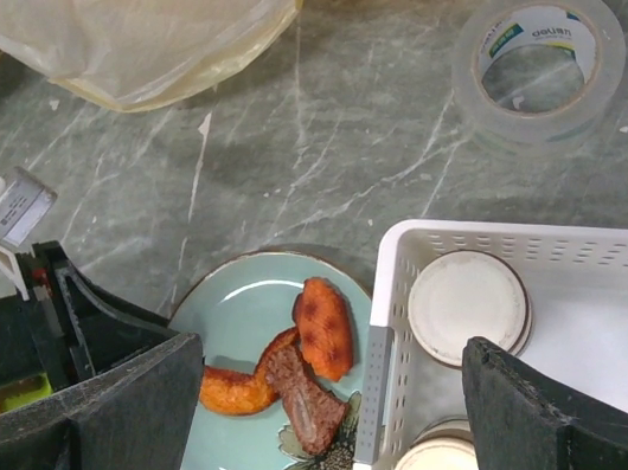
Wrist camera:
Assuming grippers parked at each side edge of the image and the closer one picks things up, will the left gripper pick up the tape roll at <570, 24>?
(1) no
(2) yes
(1)
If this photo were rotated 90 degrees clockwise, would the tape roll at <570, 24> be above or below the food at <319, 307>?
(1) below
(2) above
(1)
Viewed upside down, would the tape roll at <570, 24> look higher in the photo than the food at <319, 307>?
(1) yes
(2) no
(2)
